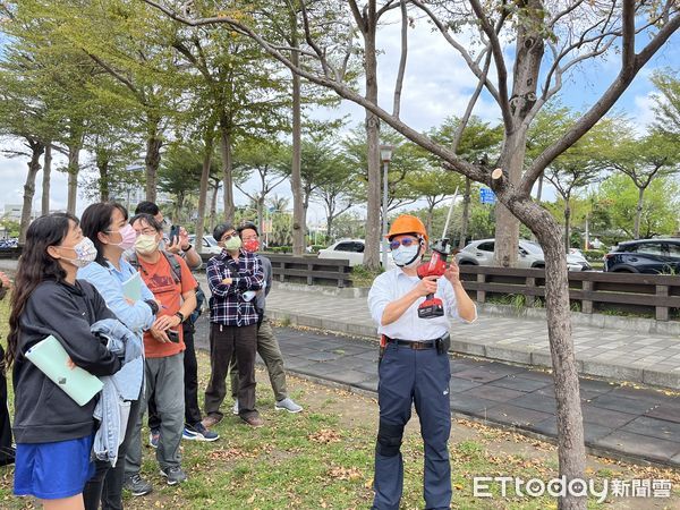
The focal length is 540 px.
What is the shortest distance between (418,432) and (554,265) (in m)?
2.31

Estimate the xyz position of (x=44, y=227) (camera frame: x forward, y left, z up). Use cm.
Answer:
(227, 125, 12)

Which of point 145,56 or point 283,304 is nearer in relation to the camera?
point 283,304

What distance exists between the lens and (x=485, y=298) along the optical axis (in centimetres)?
1070

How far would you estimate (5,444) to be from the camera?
3932mm

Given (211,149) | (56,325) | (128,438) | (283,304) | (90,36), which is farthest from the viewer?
(211,149)

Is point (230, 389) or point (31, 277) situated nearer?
point (31, 277)

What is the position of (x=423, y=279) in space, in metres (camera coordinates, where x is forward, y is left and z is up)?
(2.74, -0.42, -0.12)

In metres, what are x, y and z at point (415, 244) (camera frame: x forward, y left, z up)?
(2.96, -0.42, 0.06)

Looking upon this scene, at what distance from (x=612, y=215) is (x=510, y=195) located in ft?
161

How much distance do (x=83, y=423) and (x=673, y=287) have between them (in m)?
8.73

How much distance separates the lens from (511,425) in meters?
4.64

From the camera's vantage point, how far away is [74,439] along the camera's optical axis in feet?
7.15

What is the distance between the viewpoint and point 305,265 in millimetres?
14711

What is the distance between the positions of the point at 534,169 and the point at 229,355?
115 inches

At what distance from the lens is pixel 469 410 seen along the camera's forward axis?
5.04m

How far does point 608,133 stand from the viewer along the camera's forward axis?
984 inches

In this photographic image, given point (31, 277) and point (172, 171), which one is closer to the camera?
point (31, 277)

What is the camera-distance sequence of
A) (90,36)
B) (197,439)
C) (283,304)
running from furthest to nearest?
(90,36) > (283,304) > (197,439)

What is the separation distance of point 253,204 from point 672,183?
124ft

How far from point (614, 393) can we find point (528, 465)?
7.53 feet

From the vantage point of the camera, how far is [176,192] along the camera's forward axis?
41.5 metres

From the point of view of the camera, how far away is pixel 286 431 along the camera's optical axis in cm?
452
